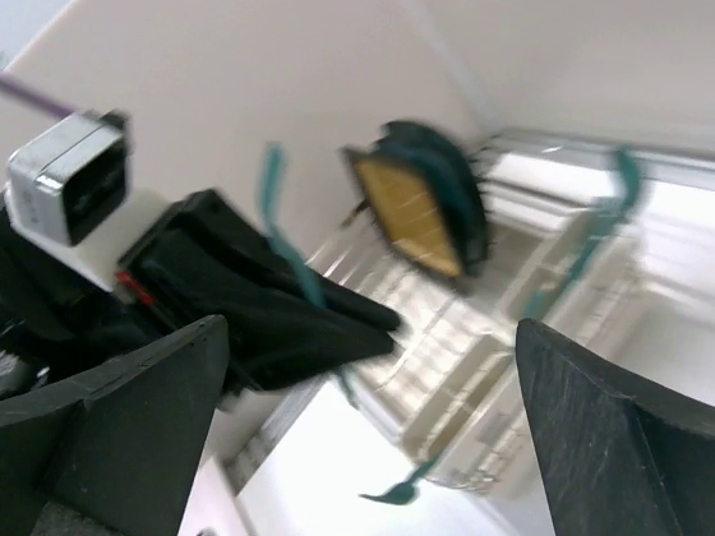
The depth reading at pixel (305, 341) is twenty-five centimetres.
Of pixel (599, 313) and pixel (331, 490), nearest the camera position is pixel (599, 313).
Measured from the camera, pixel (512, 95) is eighty centimetres away.
